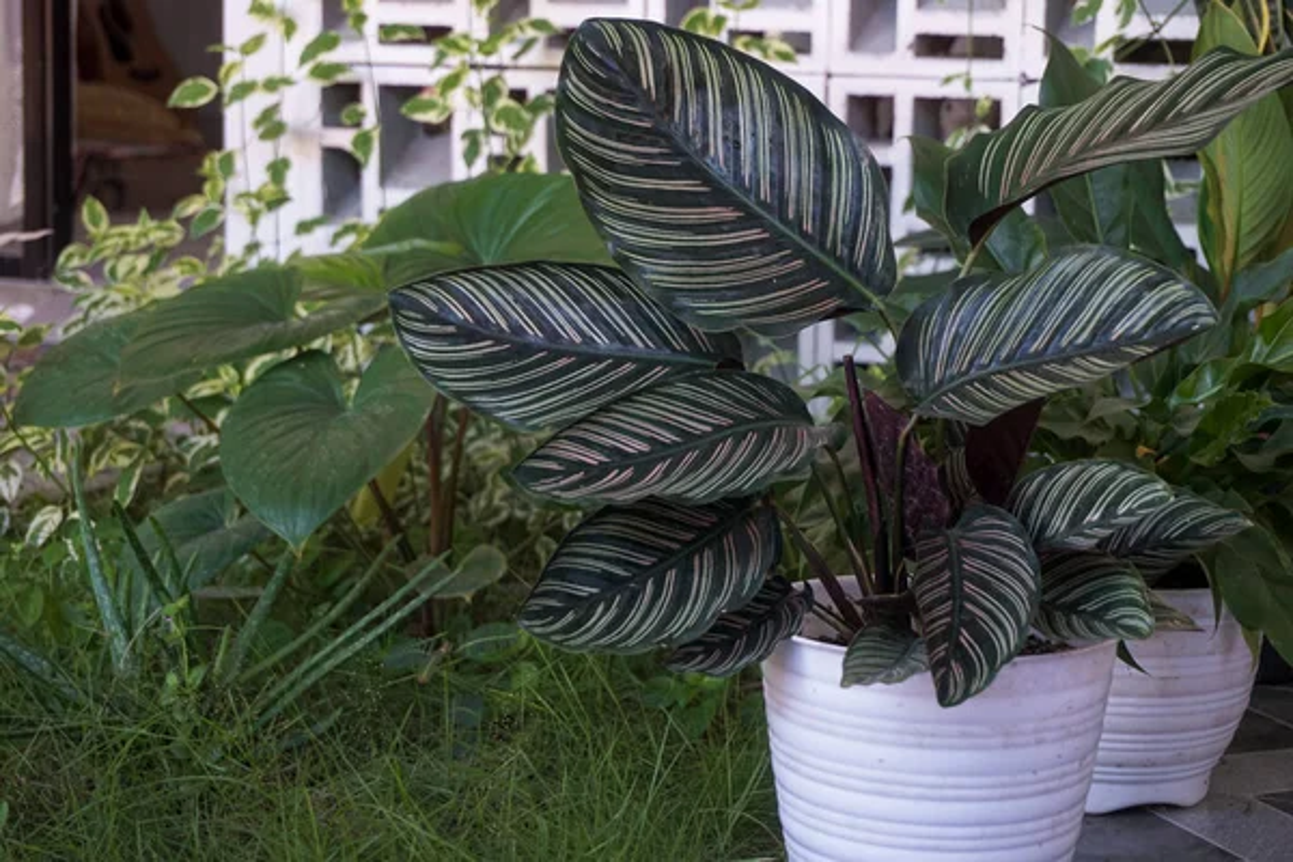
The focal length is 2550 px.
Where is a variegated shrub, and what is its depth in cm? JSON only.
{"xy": [785, 266], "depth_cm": 160.9}
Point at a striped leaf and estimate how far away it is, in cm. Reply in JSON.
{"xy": [546, 341], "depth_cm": 163.1}
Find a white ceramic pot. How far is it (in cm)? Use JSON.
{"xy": [1173, 712], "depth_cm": 195.8}
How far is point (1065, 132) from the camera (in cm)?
157.7
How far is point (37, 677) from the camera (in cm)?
197.1
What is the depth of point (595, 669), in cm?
214.0
